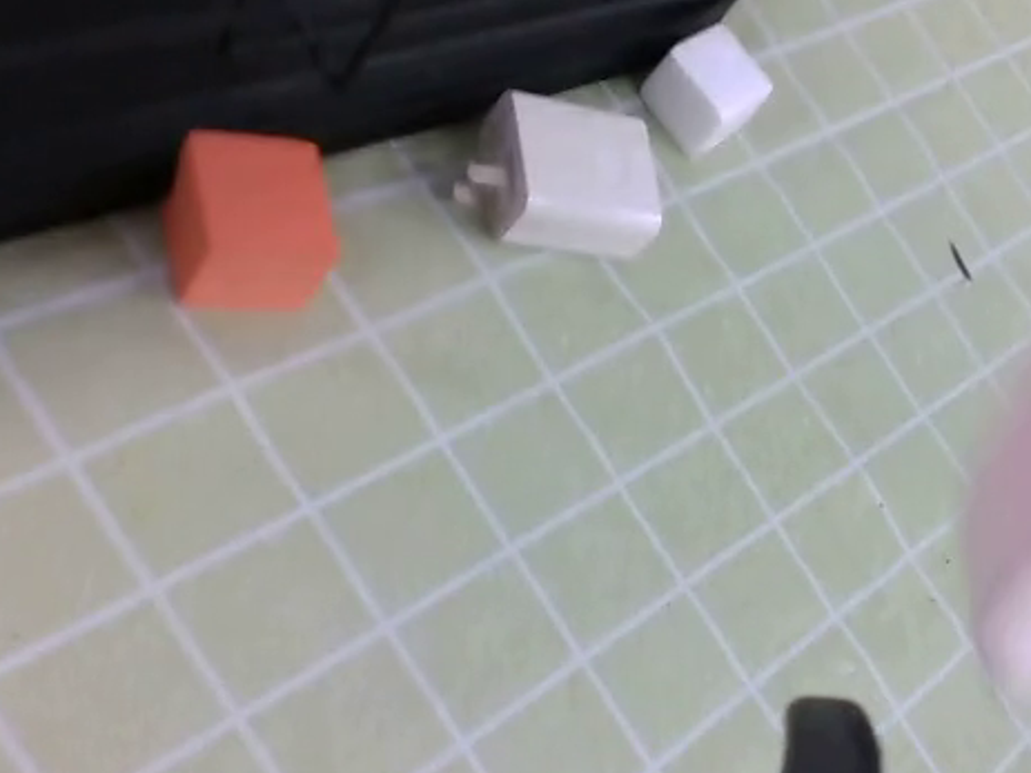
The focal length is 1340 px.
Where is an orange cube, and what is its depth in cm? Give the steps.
Position in the image: (250, 217)
Opposite edges: (251, 134), (251, 310)
Apparent size = 310 - 134 = 176 px
Actual size ≈ 5.0 cm
Depth = focal length · actual size / apparent size = 1340 · 5.0 / 176 = 38.1 cm
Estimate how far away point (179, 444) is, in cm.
37.1
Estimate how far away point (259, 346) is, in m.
0.394
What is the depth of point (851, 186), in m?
0.563
